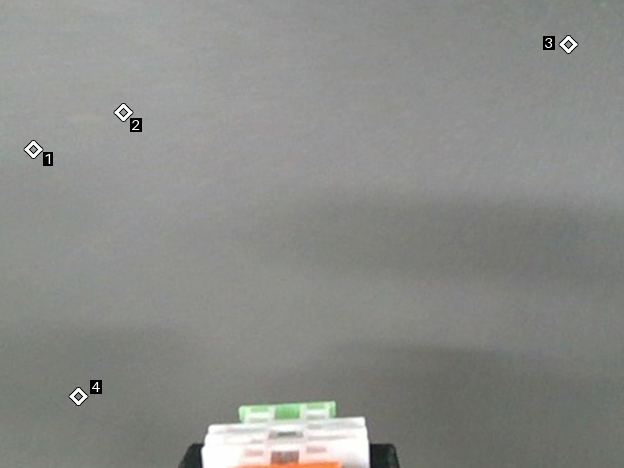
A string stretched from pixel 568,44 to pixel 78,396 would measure 9.8 inches.
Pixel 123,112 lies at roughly 9.8 inches from the camera.
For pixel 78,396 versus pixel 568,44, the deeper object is pixel 78,396.
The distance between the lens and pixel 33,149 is 10.0 inches.
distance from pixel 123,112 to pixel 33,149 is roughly 1.6 inches
